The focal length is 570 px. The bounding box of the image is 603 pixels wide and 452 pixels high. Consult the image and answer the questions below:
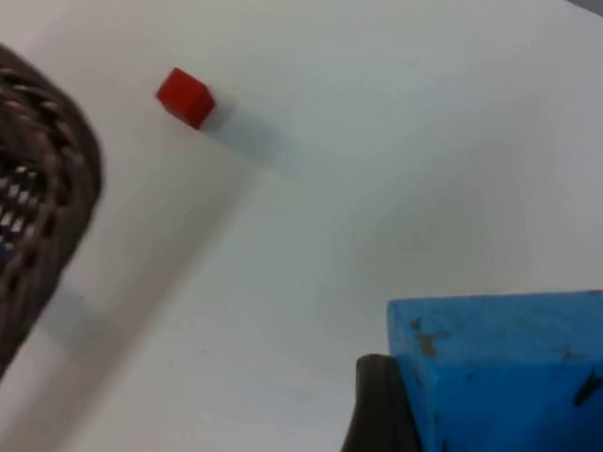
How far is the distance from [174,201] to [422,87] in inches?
8.07

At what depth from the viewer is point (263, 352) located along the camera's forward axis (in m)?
0.389

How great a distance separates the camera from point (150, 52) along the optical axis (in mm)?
462

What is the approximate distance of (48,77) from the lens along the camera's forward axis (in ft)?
1.519

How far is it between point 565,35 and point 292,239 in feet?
0.856

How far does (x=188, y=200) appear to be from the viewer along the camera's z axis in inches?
16.72

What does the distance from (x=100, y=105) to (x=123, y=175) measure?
0.209 feet

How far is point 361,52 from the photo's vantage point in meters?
0.449

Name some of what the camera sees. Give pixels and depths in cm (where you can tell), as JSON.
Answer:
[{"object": "small red cube", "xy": [185, 96], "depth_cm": 41.6}, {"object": "large blue block", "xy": [499, 348]}, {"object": "basket", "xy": [47, 179]}]

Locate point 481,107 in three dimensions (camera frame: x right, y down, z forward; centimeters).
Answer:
(13.4, -10.0, 42.8)

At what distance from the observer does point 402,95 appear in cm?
43.6

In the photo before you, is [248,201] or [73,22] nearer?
[248,201]

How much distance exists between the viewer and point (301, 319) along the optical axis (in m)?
0.393

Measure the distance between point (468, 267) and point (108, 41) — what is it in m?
0.332

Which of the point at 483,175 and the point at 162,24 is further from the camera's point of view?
the point at 162,24

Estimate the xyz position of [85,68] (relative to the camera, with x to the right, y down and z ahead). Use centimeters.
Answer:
(-17.2, -13.9, 46.2)

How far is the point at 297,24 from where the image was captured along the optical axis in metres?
0.460
